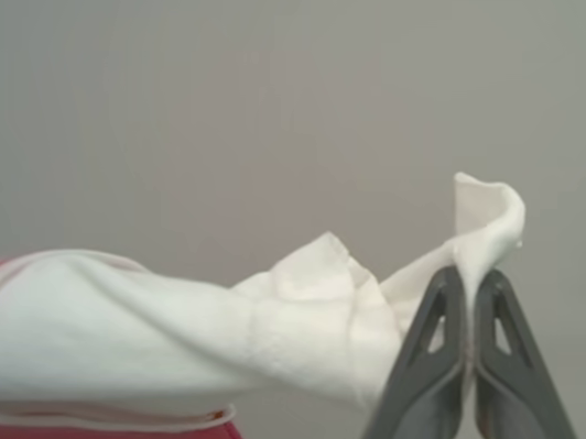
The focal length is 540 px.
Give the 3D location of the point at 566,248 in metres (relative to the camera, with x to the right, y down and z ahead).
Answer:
(0.178, 0.019, 0.328)

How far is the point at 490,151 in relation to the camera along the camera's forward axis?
1.047 feet

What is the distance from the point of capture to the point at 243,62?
0.34m

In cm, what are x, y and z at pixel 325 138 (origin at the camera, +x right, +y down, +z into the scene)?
(2.1, -5.1, 34.7)

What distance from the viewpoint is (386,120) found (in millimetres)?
333

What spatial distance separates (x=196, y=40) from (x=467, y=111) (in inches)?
6.52

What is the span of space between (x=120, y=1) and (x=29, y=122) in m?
0.10

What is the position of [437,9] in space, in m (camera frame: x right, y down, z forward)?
(0.081, -0.121, 0.303)

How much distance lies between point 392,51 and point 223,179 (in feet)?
0.45

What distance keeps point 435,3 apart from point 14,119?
275mm

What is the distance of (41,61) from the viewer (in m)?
0.38

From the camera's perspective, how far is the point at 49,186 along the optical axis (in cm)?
41.2

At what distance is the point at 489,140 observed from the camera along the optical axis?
0.32 m

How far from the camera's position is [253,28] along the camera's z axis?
337 mm

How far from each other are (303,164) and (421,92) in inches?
3.46

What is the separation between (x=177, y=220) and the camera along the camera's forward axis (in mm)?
394

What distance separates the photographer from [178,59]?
356mm
